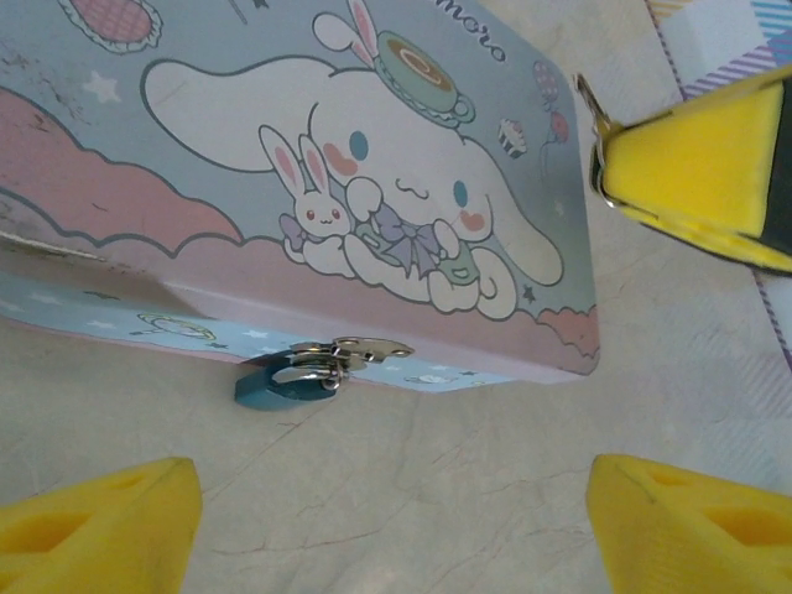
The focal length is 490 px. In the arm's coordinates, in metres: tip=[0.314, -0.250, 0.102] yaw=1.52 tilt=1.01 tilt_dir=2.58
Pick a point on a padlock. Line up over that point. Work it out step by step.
Padlock: at (287, 384)
Spot straight below the gripper: (233, 486)
Error right in the picture ≈ 0.001 m
Error up in the picture ≈ 0.027 m
Picture right, in the arm's axes = (cos(yaw), sin(yaw)) = (cos(1.52), sin(1.52)) = (0.051, 0.999)
Picture up, in the arm's axes = (-sin(yaw), cos(yaw)) = (-0.999, 0.051)
Move = error right × picture right + error up × picture up = 0.001 × (0.051, 0.999) + 0.027 × (-0.999, 0.051) = (-0.027, 0.002) m
New position = tip + move = (0.314, -0.250) + (-0.027, 0.002) = (0.287, -0.248) m
Length of the move = √((-0.027)² + 0.002²) = 0.027 m
Already lined up (within 0.02 m)? 0.027 ≥ 0.02, so no
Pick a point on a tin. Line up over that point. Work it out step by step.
Tin: at (248, 149)
Spot straight below the gripper: (233, 486)
Error right in the picture ≈ -0.033 m (measured parallel to the ground, though from here the point appears right of the landing spot)
Error up in the picture ≈ 0.064 m
Picture right, in the arm's axes = (cos(yaw), sin(yaw)) = (cos(1.52), sin(1.52)) = (0.051, 0.999)
Picture up, in the arm's axes = (-sin(yaw), cos(yaw)) = (-0.999, 0.051)
Move = error right × picture right + error up × picture up = -0.033 × (0.051, 0.999) + 0.064 × (-0.999, 0.051) = (-0.066, -0.030) m
New position = tip + move = (0.314, -0.250) + (-0.066, -0.030) = (0.248, -0.280) m
Length of the move = √((-0.066)² + (-0.030)²) = 0.072 m
Already lined up (within 0.02 m)? 0.072 ≥ 0.02, so no
